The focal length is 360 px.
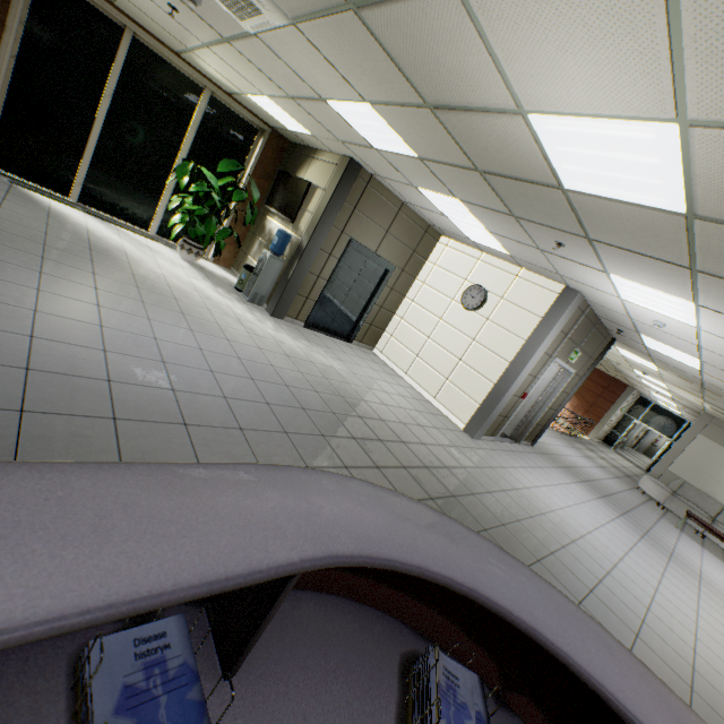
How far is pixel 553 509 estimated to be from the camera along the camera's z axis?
5.94 metres

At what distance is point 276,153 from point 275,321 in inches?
164

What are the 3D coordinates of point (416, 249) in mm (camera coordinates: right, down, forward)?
(1285, -2636, 8477)

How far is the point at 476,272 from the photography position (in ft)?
25.7

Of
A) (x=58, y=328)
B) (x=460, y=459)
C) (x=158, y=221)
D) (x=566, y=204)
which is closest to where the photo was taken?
(x=58, y=328)

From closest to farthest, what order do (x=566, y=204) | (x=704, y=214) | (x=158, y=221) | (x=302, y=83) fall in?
(x=704, y=214) → (x=566, y=204) → (x=302, y=83) → (x=158, y=221)

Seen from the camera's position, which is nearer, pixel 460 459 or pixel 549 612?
pixel 549 612

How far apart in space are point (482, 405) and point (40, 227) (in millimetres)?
7622

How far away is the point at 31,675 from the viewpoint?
0.76m

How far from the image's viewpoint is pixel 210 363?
4.13m

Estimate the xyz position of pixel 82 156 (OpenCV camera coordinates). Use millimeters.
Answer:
(-5163, -3786, 6676)

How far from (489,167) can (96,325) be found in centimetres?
426

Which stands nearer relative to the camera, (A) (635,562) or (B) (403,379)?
(A) (635,562)

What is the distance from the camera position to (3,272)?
140 inches

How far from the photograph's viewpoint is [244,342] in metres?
5.27

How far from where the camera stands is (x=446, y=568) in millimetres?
1085

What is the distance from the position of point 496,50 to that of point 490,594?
2805mm

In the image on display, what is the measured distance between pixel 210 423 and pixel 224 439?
0.22 meters

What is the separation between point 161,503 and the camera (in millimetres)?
769

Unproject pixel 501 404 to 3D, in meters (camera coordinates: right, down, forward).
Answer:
(2.69, 0.82, 6.98)

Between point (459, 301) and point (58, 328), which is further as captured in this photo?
point (459, 301)

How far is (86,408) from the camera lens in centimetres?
256

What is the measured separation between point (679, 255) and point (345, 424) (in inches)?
148
